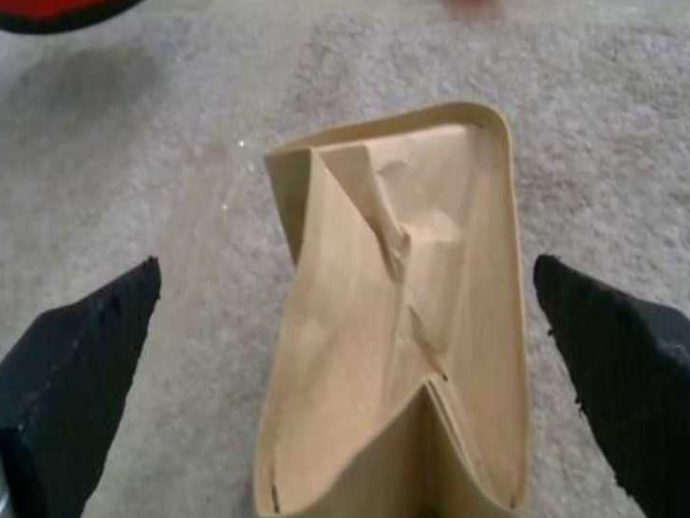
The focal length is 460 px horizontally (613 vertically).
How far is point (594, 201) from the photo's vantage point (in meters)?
0.251

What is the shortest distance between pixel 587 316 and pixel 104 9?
0.345m

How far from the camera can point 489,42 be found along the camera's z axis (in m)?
0.357

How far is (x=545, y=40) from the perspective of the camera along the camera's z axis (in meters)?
0.353

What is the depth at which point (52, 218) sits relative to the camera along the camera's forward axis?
0.276 meters

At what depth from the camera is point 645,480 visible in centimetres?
9.3

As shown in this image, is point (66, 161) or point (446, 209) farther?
point (66, 161)

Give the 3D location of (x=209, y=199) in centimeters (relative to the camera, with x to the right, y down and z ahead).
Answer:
(-8.2, -2.7, 27.4)

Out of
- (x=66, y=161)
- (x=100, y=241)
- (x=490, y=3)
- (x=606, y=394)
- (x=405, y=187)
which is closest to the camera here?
(x=606, y=394)

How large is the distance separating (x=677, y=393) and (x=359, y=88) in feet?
0.893

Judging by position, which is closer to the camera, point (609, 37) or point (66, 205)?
point (66, 205)

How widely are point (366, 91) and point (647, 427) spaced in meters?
0.265

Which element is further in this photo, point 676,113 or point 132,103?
point 132,103

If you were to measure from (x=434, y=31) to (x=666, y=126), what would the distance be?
0.540ft

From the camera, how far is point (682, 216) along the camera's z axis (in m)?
0.241

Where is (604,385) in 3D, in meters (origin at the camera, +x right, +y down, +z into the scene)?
(0.056, 0.020, 0.103)

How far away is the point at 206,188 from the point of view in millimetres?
279

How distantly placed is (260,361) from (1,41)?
426mm

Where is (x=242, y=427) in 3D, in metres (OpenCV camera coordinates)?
(-0.043, 0.052, 0.189)

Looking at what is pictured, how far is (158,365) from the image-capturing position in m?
0.208

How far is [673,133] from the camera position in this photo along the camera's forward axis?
280 mm

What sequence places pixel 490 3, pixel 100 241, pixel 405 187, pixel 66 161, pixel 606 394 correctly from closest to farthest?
pixel 606 394, pixel 405 187, pixel 100 241, pixel 66 161, pixel 490 3

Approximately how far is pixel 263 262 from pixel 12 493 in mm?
173
